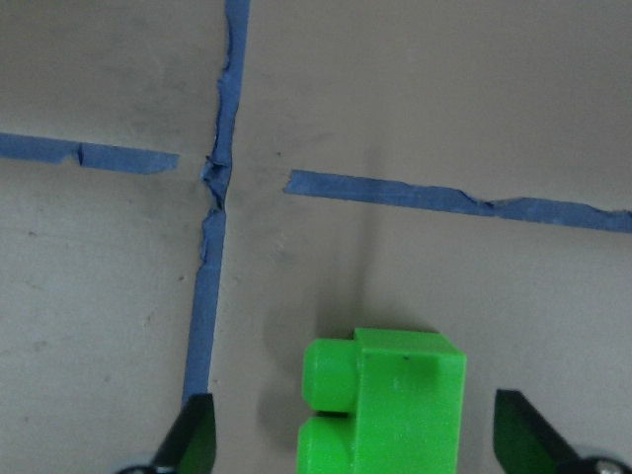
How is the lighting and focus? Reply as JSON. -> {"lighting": "dim", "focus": "slightly soft"}
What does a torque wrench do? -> It tightens a bolt or nut to a specific torque.
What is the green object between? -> It is between the two dark gripper fingers.
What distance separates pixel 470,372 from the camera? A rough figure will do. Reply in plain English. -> It's 20 centimetres away.
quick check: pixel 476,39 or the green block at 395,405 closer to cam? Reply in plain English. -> The green block at 395,405 is closest.
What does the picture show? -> A bright green toy-like block sits between two dark gripper fingers on a plain greyish surface marked with strips of blue tape.
